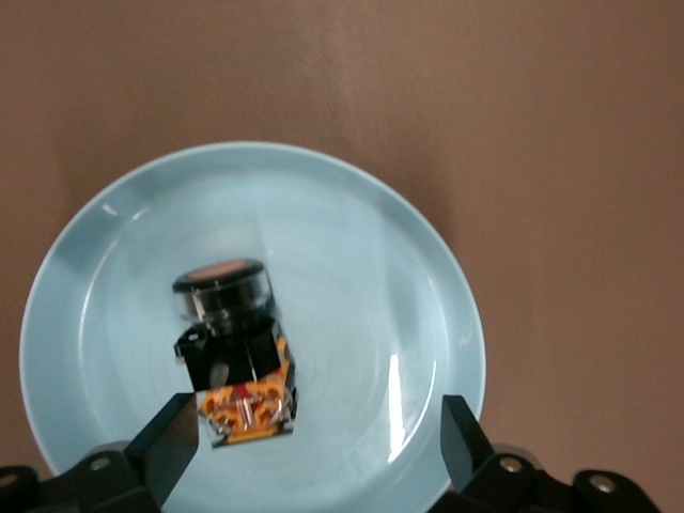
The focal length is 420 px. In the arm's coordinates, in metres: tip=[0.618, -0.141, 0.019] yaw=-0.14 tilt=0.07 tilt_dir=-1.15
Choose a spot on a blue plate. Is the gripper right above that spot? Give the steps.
Blue plate: pixel (381, 321)
Going straight down, the gripper lands at: (320, 393)
Error right in the picture ≈ 0.028 m
Error up in the picture ≈ 0.034 m
Picture right, in the arm's axes = (cos(yaw), sin(yaw)) = (cos(-0.14), sin(-0.14)) = (0.990, -0.140)
Picture up, in the arm's axes = (-sin(yaw), cos(yaw)) = (0.140, 0.990)
Move = error right · picture right + error up · picture up = 0.028 · (0.990, -0.140) + 0.034 · (0.140, 0.990) = (0.032, 0.030) m
Goal = tip + move = (0.618, -0.141) + (0.032, 0.030) = (0.650, -0.111) m
Distance to move = √(0.032² + 0.030²) = 0.044 m
Lined up (within 0.02 m)? 0.044 ≥ 0.02, so no
